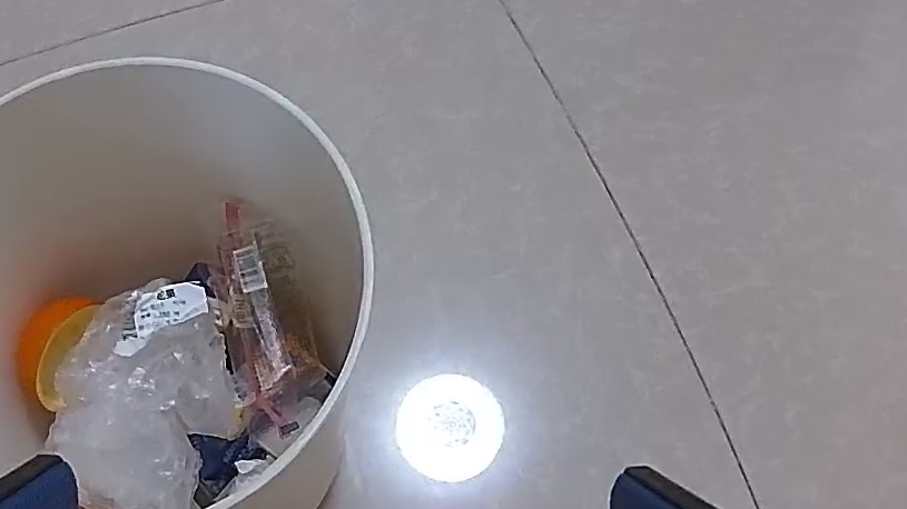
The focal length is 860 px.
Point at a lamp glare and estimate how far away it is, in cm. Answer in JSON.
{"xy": [447, 427], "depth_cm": 57.4}
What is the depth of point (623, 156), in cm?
66.9
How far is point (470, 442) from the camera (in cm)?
56.8
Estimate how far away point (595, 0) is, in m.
0.749
